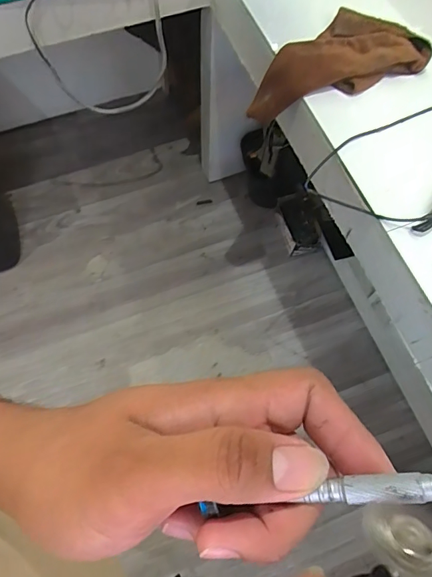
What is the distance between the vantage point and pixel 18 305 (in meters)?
1.45

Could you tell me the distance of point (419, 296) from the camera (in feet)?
2.05

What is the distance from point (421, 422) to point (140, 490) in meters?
1.29

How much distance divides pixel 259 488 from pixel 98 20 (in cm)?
99.7

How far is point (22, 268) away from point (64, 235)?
6.84 inches

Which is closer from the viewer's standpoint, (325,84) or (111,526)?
(111,526)

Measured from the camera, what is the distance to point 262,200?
1.44 meters

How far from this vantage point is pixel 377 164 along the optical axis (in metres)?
0.68

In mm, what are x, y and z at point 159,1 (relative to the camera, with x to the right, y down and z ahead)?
(-115, -585, 891)

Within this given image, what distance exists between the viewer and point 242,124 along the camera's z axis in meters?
1.34

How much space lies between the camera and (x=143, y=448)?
0.14m

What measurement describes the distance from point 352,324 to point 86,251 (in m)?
0.89

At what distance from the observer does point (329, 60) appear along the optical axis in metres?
0.72

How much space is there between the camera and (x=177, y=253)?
60.27 inches

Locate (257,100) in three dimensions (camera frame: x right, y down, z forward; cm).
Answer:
(7.2, -32.7, 76.0)

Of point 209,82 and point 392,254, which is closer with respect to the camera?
point 392,254

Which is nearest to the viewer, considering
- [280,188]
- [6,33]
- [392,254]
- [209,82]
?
[392,254]

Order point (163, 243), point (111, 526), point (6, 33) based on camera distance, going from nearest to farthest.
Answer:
point (111, 526)
point (6, 33)
point (163, 243)

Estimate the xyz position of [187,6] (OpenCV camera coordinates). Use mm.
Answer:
(-60, -603, 932)

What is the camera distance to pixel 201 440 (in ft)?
0.47

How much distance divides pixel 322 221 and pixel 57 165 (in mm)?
961

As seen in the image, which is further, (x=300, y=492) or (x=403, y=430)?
(x=403, y=430)

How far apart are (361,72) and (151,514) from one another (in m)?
0.77
